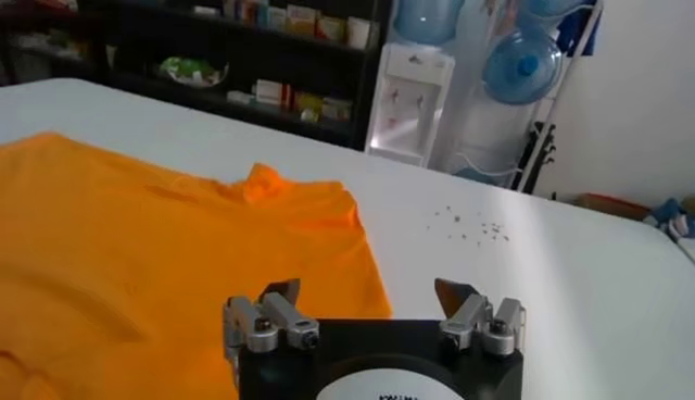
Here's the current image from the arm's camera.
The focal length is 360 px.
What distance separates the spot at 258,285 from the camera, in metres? 0.354
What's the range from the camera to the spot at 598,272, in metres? 0.465
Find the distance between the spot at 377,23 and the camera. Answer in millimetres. 1567
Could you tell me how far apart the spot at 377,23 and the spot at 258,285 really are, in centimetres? 150.5
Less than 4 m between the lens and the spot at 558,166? Yep
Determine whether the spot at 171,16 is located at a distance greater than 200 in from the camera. Nope
